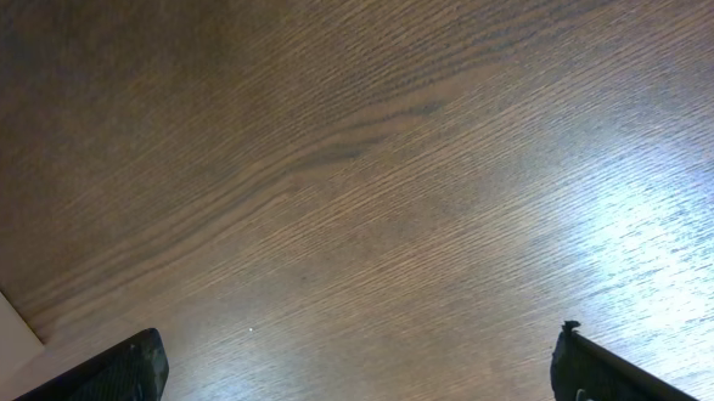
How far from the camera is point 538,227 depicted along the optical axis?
23.6 centimetres

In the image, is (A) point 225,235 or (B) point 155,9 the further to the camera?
(A) point 225,235

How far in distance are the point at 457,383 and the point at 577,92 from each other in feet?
0.673

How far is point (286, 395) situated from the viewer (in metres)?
0.299

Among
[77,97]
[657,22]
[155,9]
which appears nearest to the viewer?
[657,22]

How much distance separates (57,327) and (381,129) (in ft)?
0.962

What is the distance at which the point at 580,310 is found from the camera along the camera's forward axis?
9.84 inches

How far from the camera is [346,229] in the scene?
250mm

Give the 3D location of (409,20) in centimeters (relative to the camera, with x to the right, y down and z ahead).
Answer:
(2.8, -9.6, 21.0)

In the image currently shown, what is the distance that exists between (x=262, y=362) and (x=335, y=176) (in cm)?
15.6

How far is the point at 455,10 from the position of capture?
20.6 cm

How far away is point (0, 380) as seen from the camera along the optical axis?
0.322 m

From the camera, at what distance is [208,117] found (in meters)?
0.238

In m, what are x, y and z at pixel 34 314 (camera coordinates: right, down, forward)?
(-0.249, 0.088, 0.303)

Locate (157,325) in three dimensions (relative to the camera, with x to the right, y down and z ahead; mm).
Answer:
(-149, 93, 292)

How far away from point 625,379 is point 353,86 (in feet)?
0.619

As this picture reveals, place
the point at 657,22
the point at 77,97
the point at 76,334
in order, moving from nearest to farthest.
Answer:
the point at 657,22
the point at 77,97
the point at 76,334

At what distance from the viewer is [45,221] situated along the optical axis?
0.903 ft

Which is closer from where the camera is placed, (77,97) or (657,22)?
(657,22)

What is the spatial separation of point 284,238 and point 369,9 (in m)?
0.146

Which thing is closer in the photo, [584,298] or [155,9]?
[155,9]

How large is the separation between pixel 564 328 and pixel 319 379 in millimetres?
175

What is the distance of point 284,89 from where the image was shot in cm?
22.8
